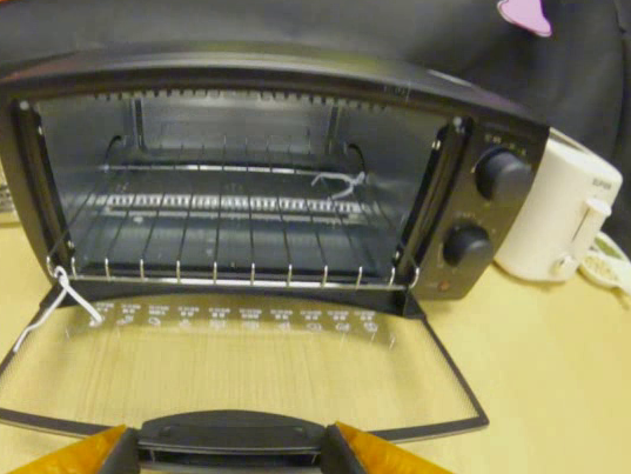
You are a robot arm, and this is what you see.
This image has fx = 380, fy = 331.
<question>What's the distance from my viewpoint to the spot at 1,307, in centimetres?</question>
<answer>around 22.4 centimetres</answer>
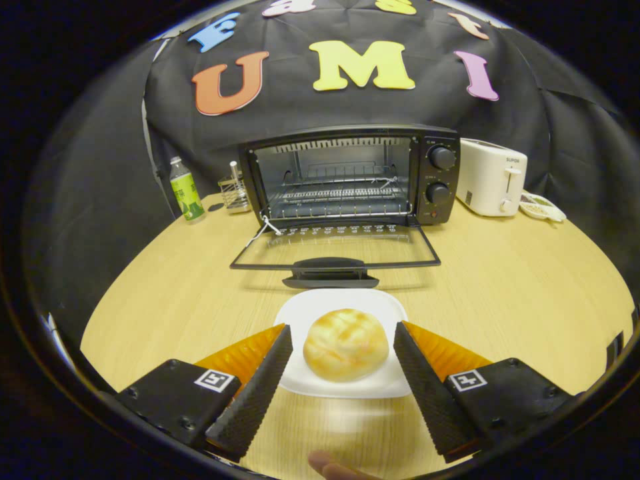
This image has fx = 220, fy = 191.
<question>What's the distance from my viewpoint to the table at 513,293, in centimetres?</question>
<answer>around 17.9 centimetres</answer>
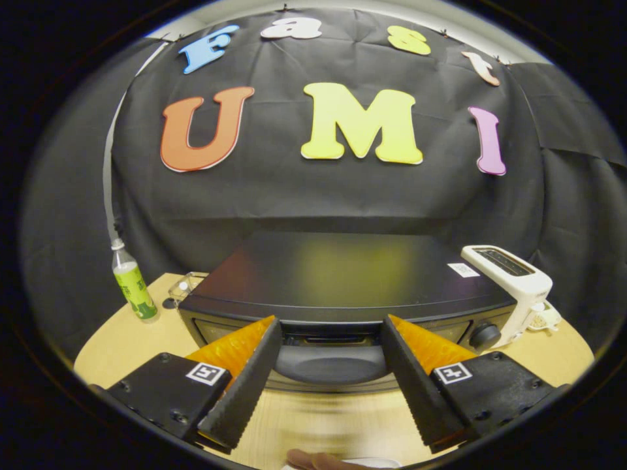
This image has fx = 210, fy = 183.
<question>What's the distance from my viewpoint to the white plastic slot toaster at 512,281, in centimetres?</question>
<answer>around 19.8 centimetres</answer>
